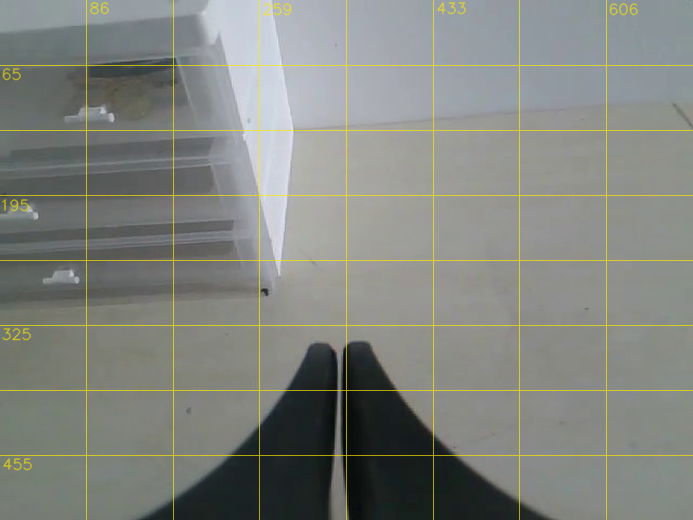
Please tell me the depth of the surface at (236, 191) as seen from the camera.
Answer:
The estimated depth of the surface at (236, 191) from the camera is 39.6cm.
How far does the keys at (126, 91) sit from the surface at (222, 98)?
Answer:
The direct distance between the surface at (222, 98) and the keys at (126, 91) works out to 6.1cm.
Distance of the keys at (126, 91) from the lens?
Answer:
The keys at (126, 91) lie at roughly 34.1cm from the camera.
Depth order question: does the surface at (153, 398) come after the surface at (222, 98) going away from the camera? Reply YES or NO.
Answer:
YES
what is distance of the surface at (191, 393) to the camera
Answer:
In camera coordinates, the surface at (191, 393) has a depth of 40.5cm.
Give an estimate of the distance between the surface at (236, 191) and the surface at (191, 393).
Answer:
Going straight from the surface at (236, 191) to the surface at (191, 393) covers 15.7cm.
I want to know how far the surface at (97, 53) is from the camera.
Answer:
The picture puts the surface at (97, 53) at a depth of 30.3cm.
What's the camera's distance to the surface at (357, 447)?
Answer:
The picture puts the surface at (357, 447) at a depth of 8.1cm.
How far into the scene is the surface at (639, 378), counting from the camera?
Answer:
The camera is separated from the surface at (639, 378) by 38.3cm.
